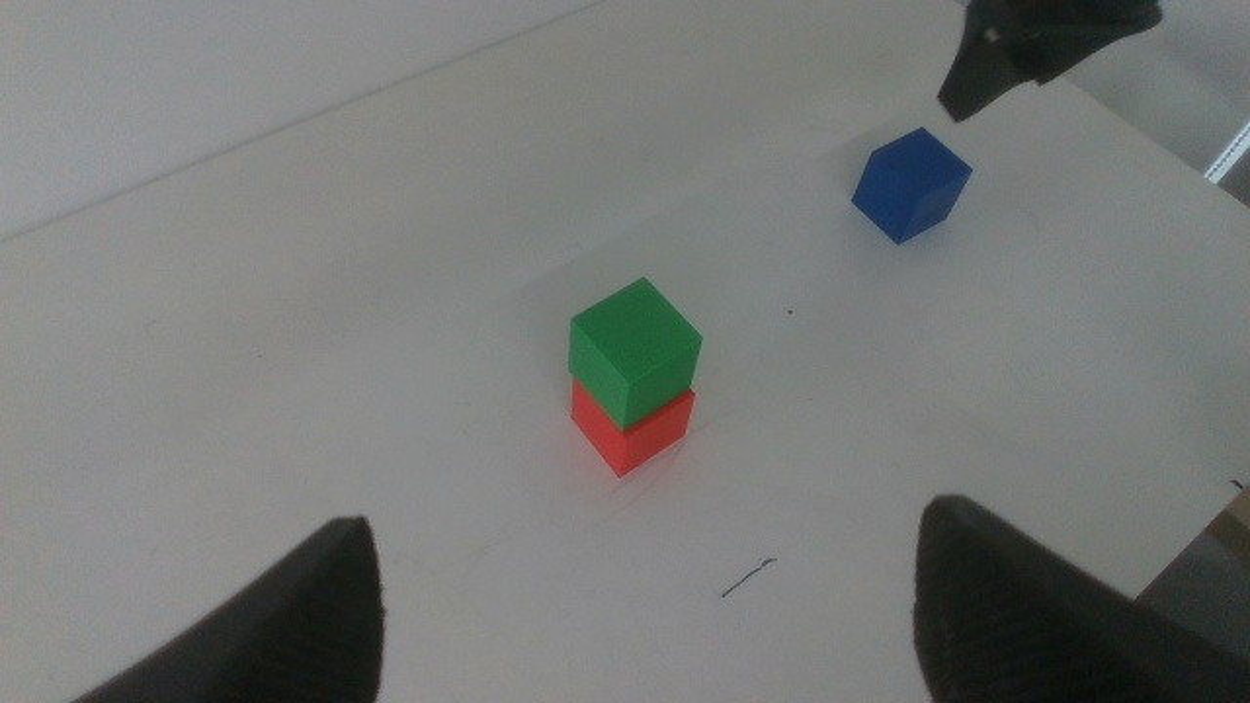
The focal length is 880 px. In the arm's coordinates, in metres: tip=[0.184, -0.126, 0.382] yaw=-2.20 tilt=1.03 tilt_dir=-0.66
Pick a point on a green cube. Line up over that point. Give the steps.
Green cube: at (635, 342)
Where the gripper would land: below the picture
Offset right in the picture ~ 0.013 m
Offset up in the picture ~ 0.227 m
Picture right, in the arm's axes = (cos(yaw), sin(yaw)) = (cos(-2.20), sin(-2.20)) = (-0.589, -0.808)
Picture up, in the arm's axes = (-sin(yaw), cos(yaw)) = (0.808, -0.589)
Move = offset right * picture right + offset up * picture up = 0.013 * (-0.589, -0.808) + 0.227 * (0.808, -0.589) = (0.176, -0.144) m
Target = tip + move = (0.184, -0.126) + (0.176, -0.144) = (0.360, -0.270) m
Length of the move = sqrt(0.176**2 + (-0.144)**2) = 0.227 m
Lined up before moving (within 0.02 m)? 0.227 >= 0.02, so no
